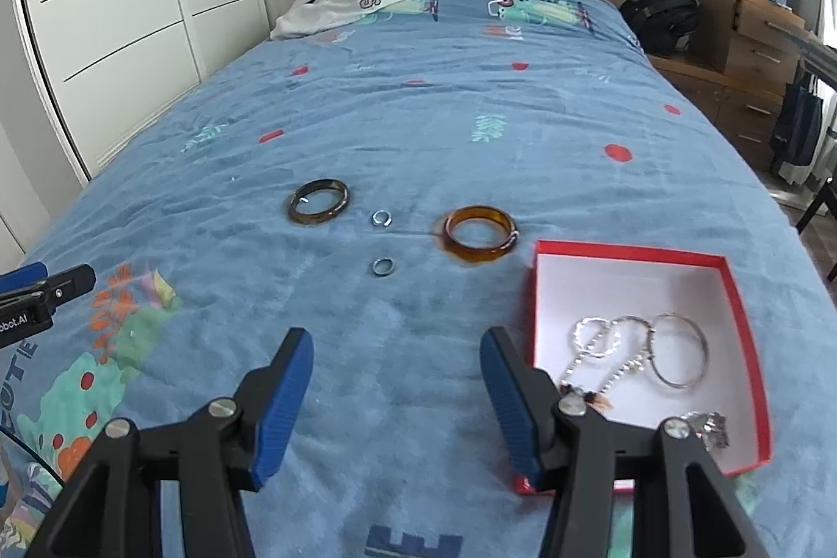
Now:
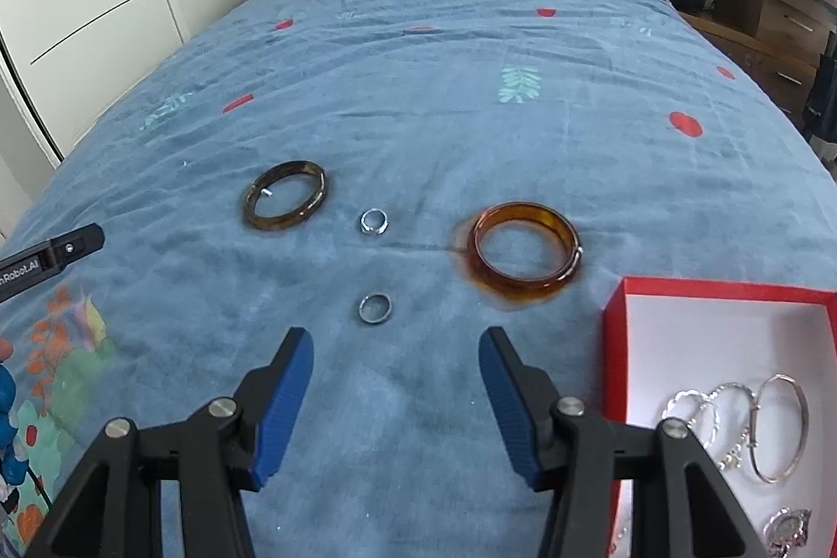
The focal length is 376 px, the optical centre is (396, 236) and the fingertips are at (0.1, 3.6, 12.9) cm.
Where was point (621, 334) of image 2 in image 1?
[533, 271]
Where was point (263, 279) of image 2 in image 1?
[305, 253]
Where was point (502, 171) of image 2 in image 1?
[468, 187]
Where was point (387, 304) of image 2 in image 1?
[391, 264]
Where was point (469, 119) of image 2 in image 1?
[447, 154]
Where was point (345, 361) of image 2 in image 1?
[363, 296]
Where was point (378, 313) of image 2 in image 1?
[385, 269]
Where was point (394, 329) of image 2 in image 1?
[395, 278]
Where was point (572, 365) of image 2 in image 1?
[506, 296]
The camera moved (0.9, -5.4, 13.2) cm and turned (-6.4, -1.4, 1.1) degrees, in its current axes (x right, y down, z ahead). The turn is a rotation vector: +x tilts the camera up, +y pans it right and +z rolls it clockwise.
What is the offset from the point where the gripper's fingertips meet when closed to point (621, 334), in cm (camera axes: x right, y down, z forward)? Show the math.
Same point in image 1: (533, 271)
Lens distortion: too large to triangulate
Depth by eye ≈ 15.7 cm
Right of the camera ≈ 11.1 cm
Down from the camera ≈ 4.8 cm
From the fingertips = (right, down, depth) - fingertips = (11.1, 4.8, 15.7) - (0.1, 3.6, 12.9) = (11.0, 1.2, 2.8) cm
Would closing now pinch that exact spot? no
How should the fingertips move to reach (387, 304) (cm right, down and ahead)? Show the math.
Same point in image 1: (391, 264)
Lens distortion: small
Without the rotation = (391, 264) rotated by (6.4, 1.4, -1.1) degrees = (400, 222)
Disparity in y = 222 - 304 = -82 px
Pixels from centre = 222 - 236 = -14 px
Depth = (focal length × move down - pixels from centre × move ahead) / disparity = (376 × (-5.4) - (-14) × 13.2) / (-82) = (-2030.4 - (-184.8)) / (-82) = -1845.6 / (-82) = 22.5 cm
Right of the camera = (x - centre x) × depth / focal length = (387 - 396) × 22.5 / 376 = -0.5 cm
Down from the camera = (y - centre y) × depth / focal length = (304 - 236) × 22.5 / 376 = 4.1 cm
From the fingertips = (right, down, depth) - fingertips = (-0.5, 4.1, 22.5) - (0.1, 3.6, 12.9) = (-0.6, 0.5, 9.6) cm
Would closing now pinch that exact spot? no
